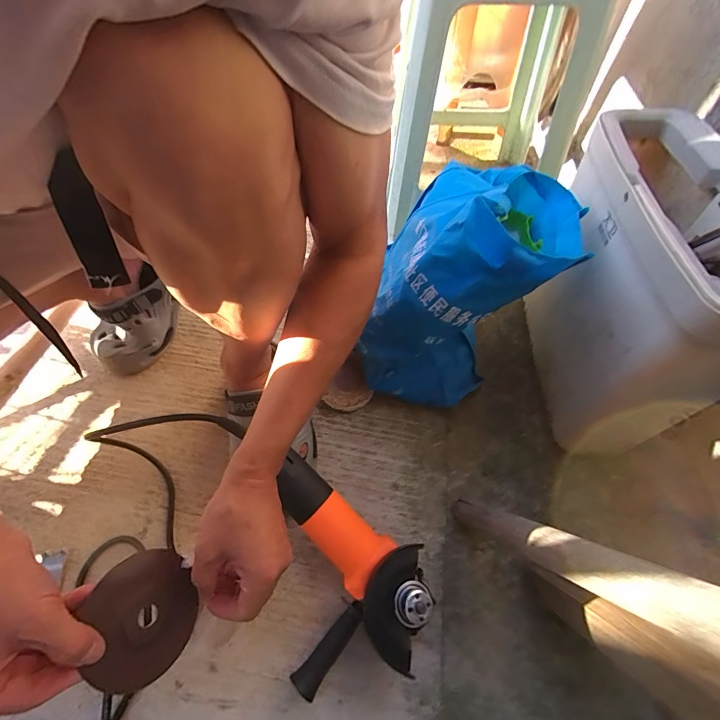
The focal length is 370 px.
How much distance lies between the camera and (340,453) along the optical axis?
20.66 inches

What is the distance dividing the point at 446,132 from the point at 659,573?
868mm

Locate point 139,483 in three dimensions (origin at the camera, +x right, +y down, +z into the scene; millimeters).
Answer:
(-295, 165, 496)

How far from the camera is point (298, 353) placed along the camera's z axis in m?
0.323

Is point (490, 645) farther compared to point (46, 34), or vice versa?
point (490, 645)

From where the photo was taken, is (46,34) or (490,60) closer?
(46,34)

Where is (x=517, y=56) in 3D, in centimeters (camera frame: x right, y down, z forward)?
(30.0, -57.8, 70.5)

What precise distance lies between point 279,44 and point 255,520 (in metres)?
0.310

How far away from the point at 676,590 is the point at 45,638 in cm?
38.6

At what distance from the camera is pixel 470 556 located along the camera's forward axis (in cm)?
45.9

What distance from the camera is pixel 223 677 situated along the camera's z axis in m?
0.391

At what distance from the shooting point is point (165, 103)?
5.75 inches

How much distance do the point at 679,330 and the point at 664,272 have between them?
5.2 cm

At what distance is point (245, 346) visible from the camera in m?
0.413

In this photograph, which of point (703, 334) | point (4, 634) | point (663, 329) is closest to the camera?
point (4, 634)

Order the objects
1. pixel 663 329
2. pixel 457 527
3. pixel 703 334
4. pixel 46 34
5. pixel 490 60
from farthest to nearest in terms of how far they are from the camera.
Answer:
pixel 490 60 → pixel 457 527 → pixel 663 329 → pixel 703 334 → pixel 46 34

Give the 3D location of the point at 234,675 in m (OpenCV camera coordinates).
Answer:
(-0.132, 0.334, 0.391)

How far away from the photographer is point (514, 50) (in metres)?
0.705

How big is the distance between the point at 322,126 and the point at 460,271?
0.636 ft

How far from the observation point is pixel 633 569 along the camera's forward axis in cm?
24.1

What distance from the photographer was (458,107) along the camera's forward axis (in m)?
0.800

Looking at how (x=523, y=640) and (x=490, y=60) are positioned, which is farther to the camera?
(x=490, y=60)

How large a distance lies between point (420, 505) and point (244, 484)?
0.875ft
